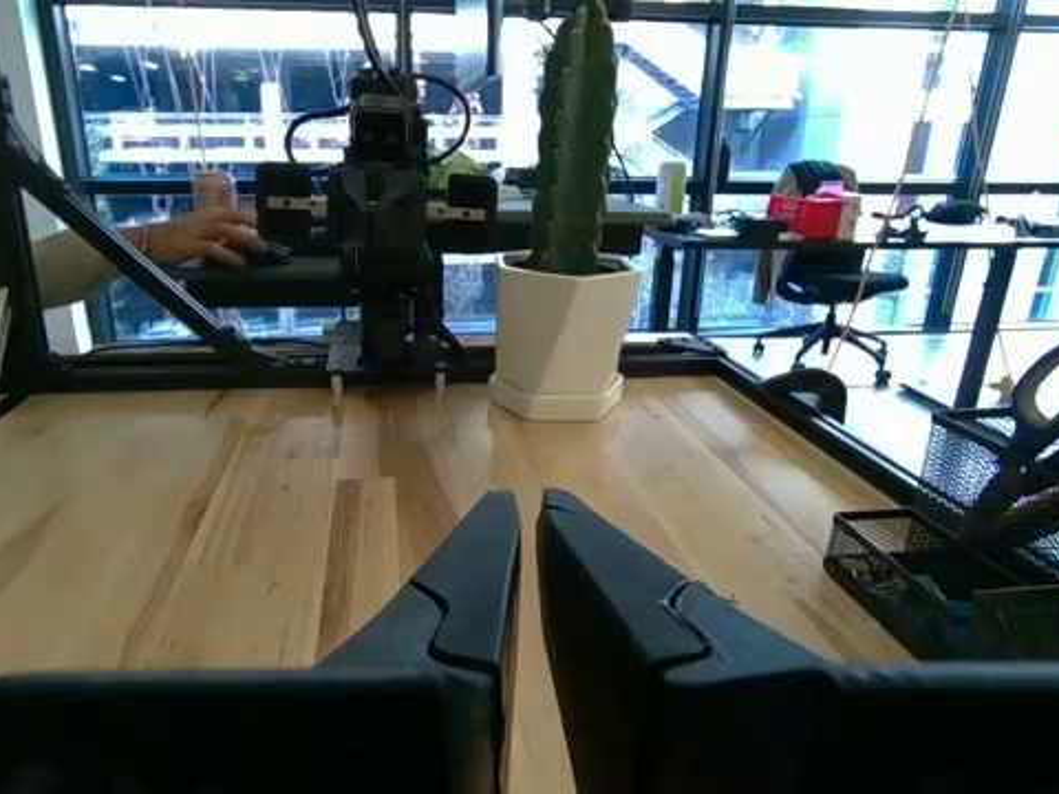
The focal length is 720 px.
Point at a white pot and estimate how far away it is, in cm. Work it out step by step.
Position in the image: (563, 312)
Edge pixels: (558, 420), (569, 275)
Size in pixels = √((569 − 558)² + (420 − 275)²) = 145 px
True size ≈ 13.5 cm
Distance = focal length × true size / size in pixels = 720 × 13.5 / 145 = 67.0 cm
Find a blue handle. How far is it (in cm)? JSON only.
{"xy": [1042, 428], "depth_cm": 34.3}
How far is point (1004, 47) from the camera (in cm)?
354.2
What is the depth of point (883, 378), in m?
3.438
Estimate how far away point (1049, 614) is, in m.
0.344
